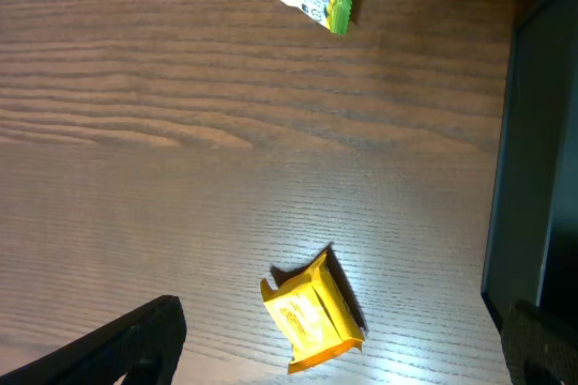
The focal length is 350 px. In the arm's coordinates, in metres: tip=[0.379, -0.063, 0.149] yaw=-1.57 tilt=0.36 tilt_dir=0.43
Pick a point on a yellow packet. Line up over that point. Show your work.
Yellow packet: at (306, 306)
Going straight down, the gripper lands at: (374, 210)
Offset right in the picture ≈ -0.044 m
Offset up in the picture ≈ -0.065 m
Picture right, in the arm's axes = (cos(yaw), sin(yaw)) = (cos(-1.57), sin(-1.57)) = (0.001, -1.000)
Picture up, in the arm's axes = (-sin(yaw), cos(yaw)) = (1.000, 0.001)
Move = offset right × picture right + offset up × picture up = -0.044 × (0.001, -1.000) + (-0.065) × (1.000, 0.001) = (-0.065, 0.044) m
New position = tip + move = (0.379, -0.063) + (-0.065, 0.044) = (0.314, -0.019) m
Length of the move = √((-0.065)² + 0.044²) = 0.078 m
Lined up to begin with (within 0.02 m)? 0.078 ≥ 0.02, so no
